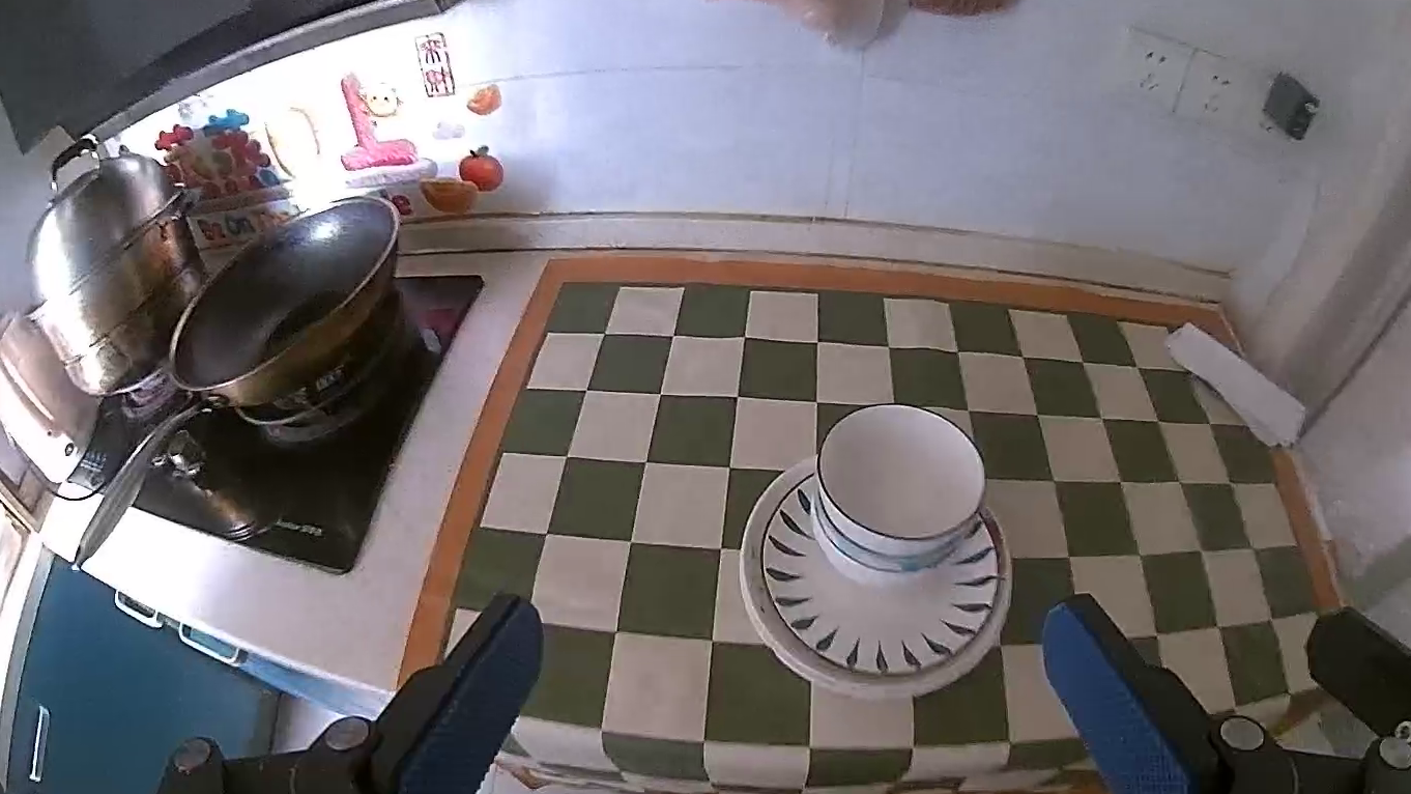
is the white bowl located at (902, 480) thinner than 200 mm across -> Yes.
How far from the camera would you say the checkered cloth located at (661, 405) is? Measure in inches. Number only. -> 23.6
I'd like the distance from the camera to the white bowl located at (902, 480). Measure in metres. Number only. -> 0.418
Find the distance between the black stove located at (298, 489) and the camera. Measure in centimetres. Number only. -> 50.5
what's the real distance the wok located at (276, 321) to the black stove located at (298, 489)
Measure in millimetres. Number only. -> 218
